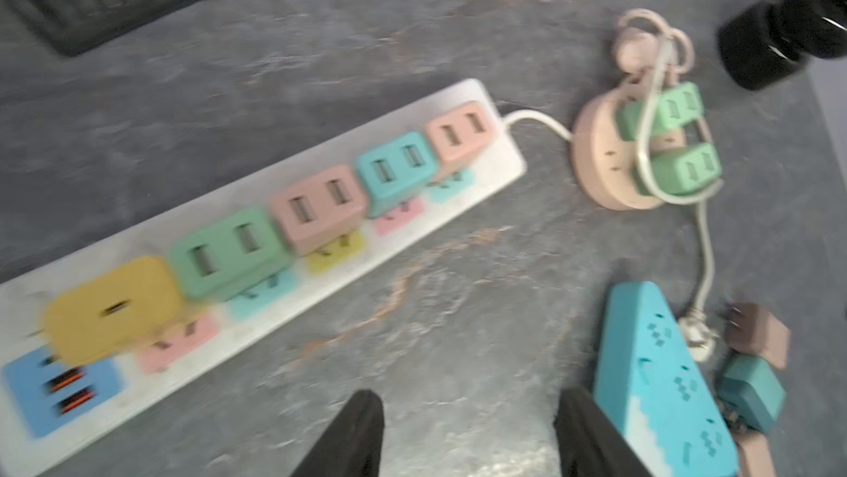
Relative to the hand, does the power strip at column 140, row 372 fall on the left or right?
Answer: left
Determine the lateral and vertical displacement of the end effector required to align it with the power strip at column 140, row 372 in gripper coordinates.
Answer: 0.154 m left / 0.058 m down
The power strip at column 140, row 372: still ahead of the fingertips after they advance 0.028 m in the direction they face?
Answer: yes
